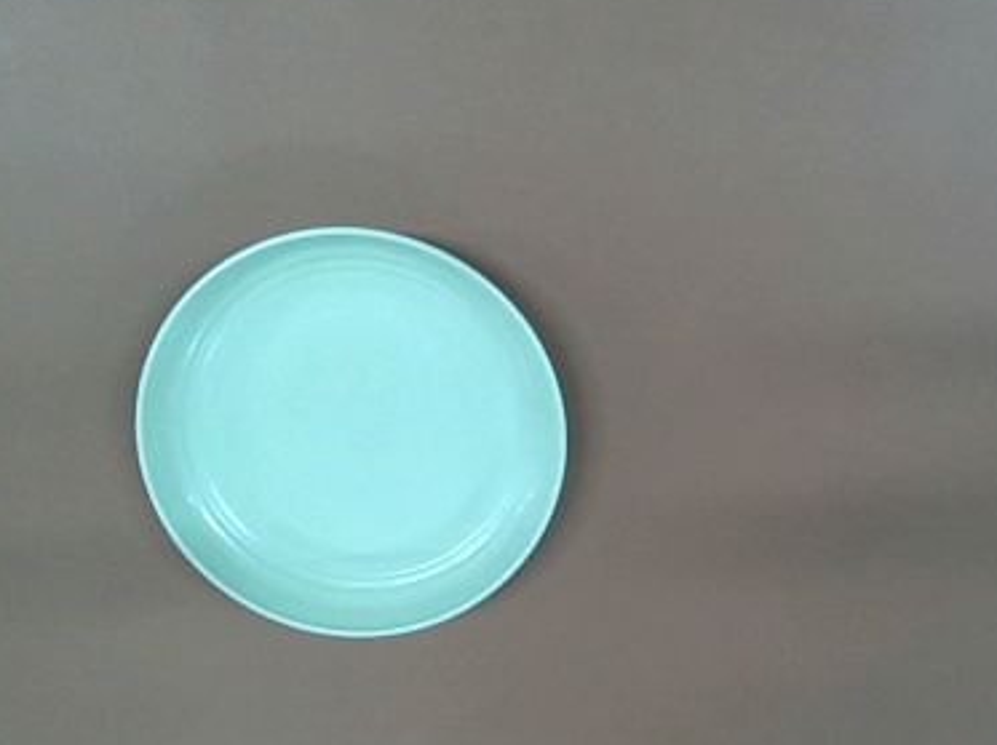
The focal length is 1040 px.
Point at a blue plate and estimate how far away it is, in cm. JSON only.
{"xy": [356, 417], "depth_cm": 50.0}
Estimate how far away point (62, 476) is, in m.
0.508
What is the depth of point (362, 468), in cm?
50.7
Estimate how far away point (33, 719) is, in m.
0.545
